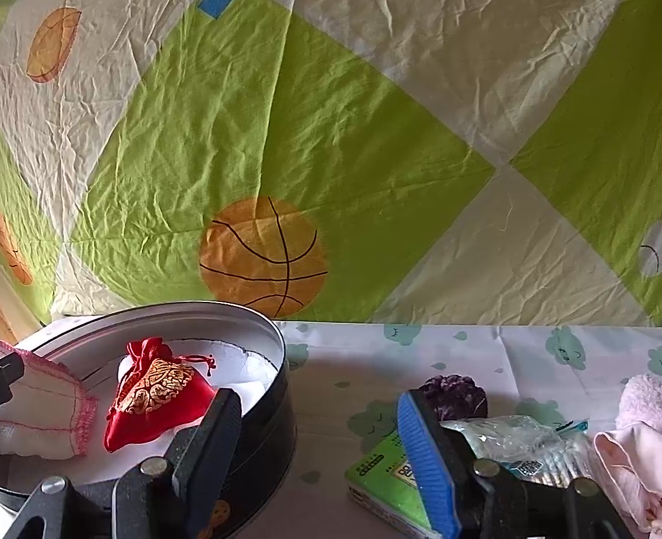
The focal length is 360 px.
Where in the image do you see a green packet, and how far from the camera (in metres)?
(384, 480), 0.164 metres

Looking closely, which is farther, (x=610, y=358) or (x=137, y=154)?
(x=137, y=154)

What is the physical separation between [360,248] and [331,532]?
263 millimetres

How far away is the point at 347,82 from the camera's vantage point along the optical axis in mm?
293

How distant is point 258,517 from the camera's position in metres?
0.17

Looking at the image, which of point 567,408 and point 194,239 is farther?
point 194,239

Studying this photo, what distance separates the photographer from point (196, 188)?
0.35m

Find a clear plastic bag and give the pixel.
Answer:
(518, 440)

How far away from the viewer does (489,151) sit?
0.30 meters

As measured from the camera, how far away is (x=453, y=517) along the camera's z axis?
6.1 centimetres

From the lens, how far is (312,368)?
32.9 cm

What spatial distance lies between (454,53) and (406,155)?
0.364 ft

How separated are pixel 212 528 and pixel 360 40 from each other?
379mm

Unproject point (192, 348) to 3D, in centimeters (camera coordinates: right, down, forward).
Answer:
(-14.4, 8.1, 34.6)

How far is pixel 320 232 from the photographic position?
1.163 ft

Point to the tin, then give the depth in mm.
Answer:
(282, 428), 201 mm

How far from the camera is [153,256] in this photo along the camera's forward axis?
15.70 inches

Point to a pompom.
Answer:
(660,406)

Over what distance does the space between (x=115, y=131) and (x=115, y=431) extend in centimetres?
34.4

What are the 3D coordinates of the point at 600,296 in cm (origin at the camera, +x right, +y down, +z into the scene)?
(30.7, 2.2, 32.3)
